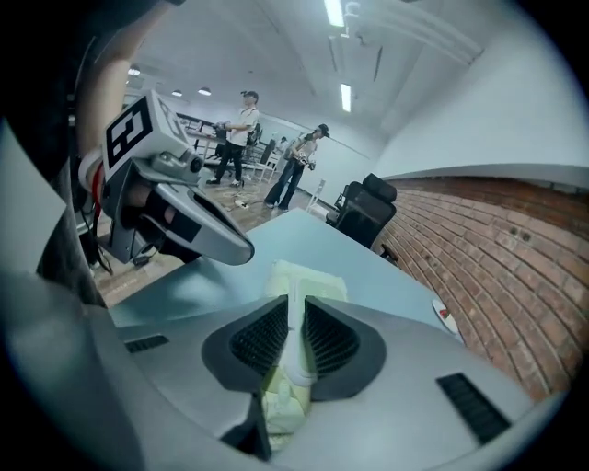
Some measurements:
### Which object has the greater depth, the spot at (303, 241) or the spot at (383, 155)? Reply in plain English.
When the spot at (303, 241) and the spot at (383, 155) are compared by camera distance, the farther is the spot at (383, 155).

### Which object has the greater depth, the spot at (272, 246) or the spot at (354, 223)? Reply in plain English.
When the spot at (272, 246) and the spot at (354, 223) are compared by camera distance, the farther is the spot at (354, 223).

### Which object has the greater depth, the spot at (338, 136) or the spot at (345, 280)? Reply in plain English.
When the spot at (338, 136) and the spot at (345, 280) are compared by camera distance, the farther is the spot at (338, 136).

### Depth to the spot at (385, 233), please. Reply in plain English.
In camera coordinates, the spot at (385, 233) has a depth of 1.43 m.

